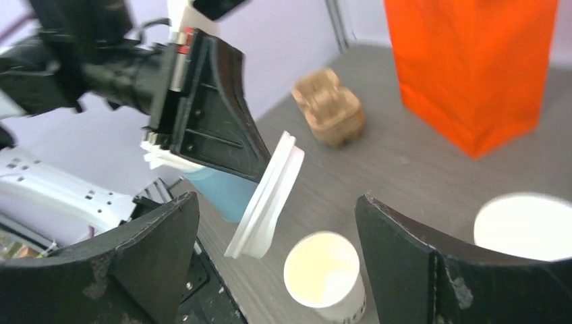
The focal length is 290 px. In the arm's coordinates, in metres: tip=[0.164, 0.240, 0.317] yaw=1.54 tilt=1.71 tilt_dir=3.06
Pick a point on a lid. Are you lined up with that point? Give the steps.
Lid: pixel (253, 236)
Going straight down, the gripper lands: below the picture
Offset right in the picture: about -0.021 m
Offset up in the picture: about -0.006 m, ignoring height (the point only appears above the landing spot because of the viewpoint)
Picture right, in the arm's axes = (cos(yaw), sin(yaw)) = (cos(1.54), sin(1.54)) = (0.031, 1.000)
Picture up, in the arm's axes = (-sin(yaw), cos(yaw)) = (-1.000, 0.031)
Move = offset right * picture right + offset up * picture up = -0.021 * (0.031, 1.000) + (-0.006) * (-1.000, 0.031) = (0.005, -0.021) m
Target = tip + move = (0.164, 0.240) + (0.005, -0.021) = (0.169, 0.219) m
Length of the move = sqrt(0.005^2 + (-0.021)^2) = 0.022 m
Lined up (within 0.02 m)? 0.022 >= 0.02, so no
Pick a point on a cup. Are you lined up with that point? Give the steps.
Cup: pixel (322, 276)
Going straight down, the gripper lands: below the picture
Offset right in the picture: about -0.032 m
Offset up in the picture: about 0.062 m
Picture right, in the arm's axes = (cos(yaw), sin(yaw)) = (cos(1.54), sin(1.54)) = (0.031, 1.000)
Picture up, in the arm's axes = (-sin(yaw), cos(yaw)) = (-1.000, 0.031)
Move = offset right * picture right + offset up * picture up = -0.032 * (0.031, 1.000) + 0.062 * (-1.000, 0.031) = (-0.063, -0.030) m
Target = tip + move = (0.164, 0.240) + (-0.063, -0.030) = (0.101, 0.210) m
Length of the move = sqrt((-0.063)^2 + (-0.030)^2) = 0.070 m
Lined up (within 0.02 m)? 0.070 >= 0.02, so no
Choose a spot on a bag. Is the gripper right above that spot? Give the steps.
Bag: pixel (471, 44)
Going straight down, the gripper lands: below the picture
Offset right in the picture: about 0.207 m
Offset up in the picture: about 0.252 m
Picture right, in the arm's axes = (cos(yaw), sin(yaw)) = (cos(1.54), sin(1.54)) = (0.031, 1.000)
Picture up, in the arm's axes = (-sin(yaw), cos(yaw)) = (-1.000, 0.031)
Move = offset right * picture right + offset up * picture up = 0.207 * (0.031, 1.000) + 0.252 * (-1.000, 0.031) = (-0.246, 0.215) m
Target = tip + move = (0.164, 0.240) + (-0.246, 0.215) = (-0.082, 0.455) m
Length of the move = sqrt((-0.246)^2 + 0.215^2) = 0.327 m
Lined up (within 0.02 m)? 0.327 >= 0.02, so no
